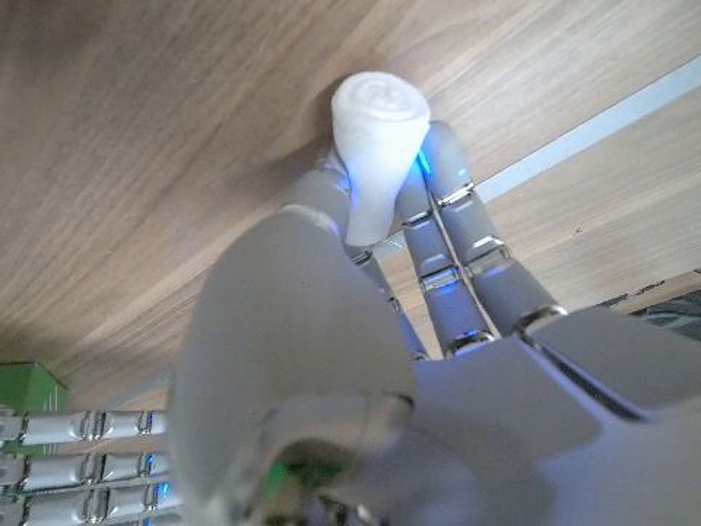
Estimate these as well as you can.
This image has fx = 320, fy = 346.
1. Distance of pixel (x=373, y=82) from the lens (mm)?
119 mm.
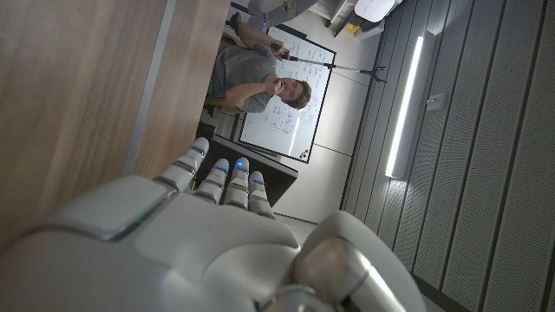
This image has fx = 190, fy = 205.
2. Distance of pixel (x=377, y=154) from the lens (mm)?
1998 mm.
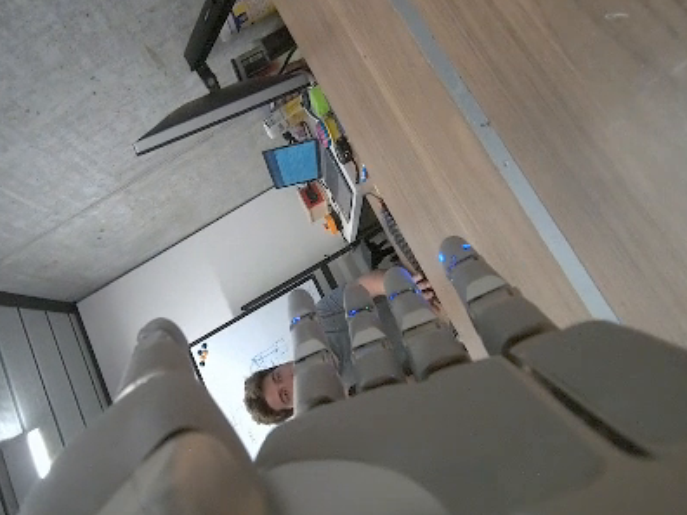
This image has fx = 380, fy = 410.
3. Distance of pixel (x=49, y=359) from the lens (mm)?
1740 mm.
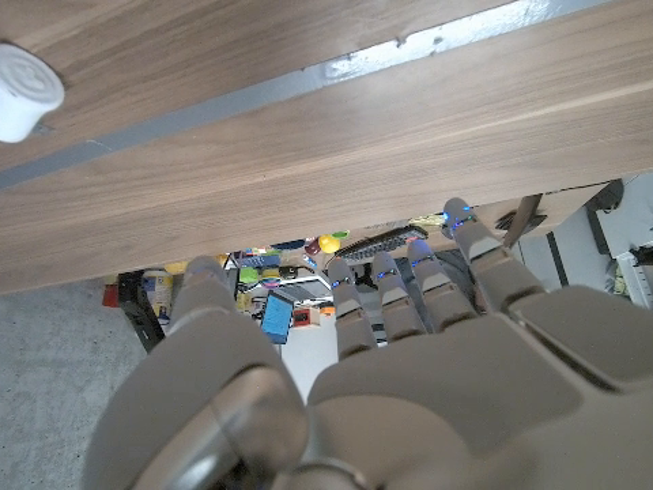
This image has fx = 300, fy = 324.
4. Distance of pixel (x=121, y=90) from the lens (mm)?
211 mm.
